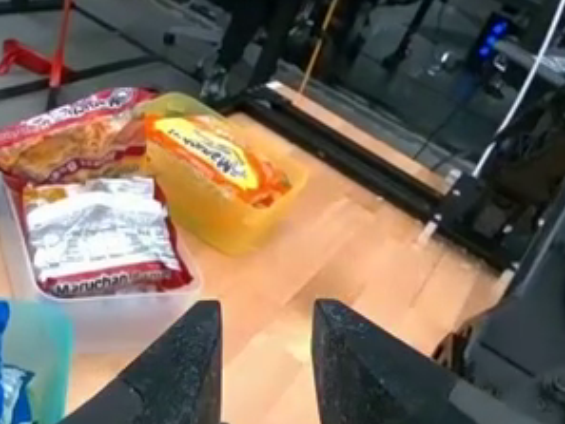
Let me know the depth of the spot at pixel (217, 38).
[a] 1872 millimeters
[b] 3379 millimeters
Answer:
b
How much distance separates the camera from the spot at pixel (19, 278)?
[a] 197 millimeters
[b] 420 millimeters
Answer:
b
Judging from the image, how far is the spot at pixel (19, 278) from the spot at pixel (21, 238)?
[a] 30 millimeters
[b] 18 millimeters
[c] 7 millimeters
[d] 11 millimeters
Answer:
a
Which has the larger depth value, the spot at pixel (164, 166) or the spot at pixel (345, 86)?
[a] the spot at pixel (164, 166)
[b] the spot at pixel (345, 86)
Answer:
b
